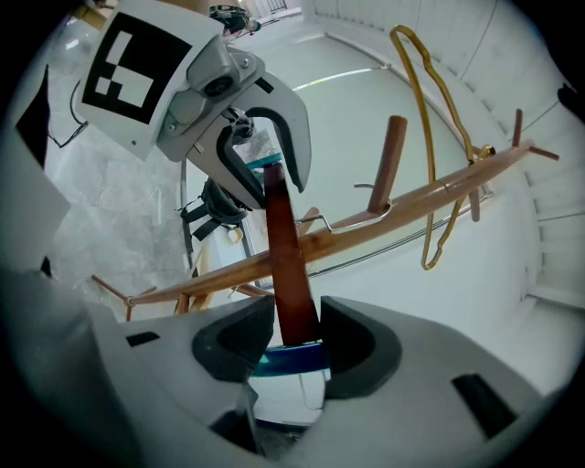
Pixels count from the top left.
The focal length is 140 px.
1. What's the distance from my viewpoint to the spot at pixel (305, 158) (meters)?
0.120 meters
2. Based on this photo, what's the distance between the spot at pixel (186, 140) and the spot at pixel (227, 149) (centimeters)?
3.6 centimeters
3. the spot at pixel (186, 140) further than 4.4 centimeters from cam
yes
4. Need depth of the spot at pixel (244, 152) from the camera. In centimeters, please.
141.8 centimeters
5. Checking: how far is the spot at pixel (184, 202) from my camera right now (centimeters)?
105.3 centimeters
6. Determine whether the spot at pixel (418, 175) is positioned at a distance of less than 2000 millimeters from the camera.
yes
